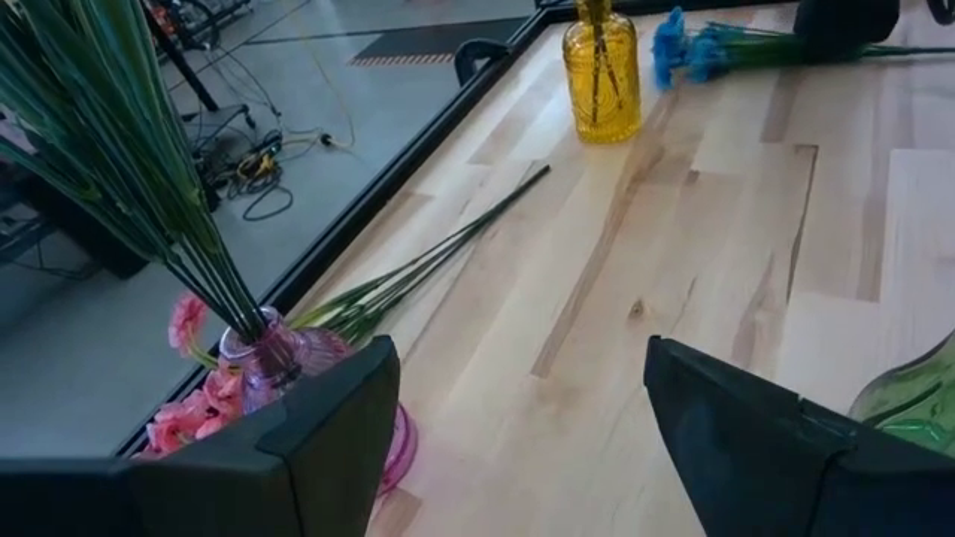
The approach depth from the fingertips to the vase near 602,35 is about 35.6 centimetres.
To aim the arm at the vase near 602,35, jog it 9.1 centimetres to the right and 10.6 centimetres up.
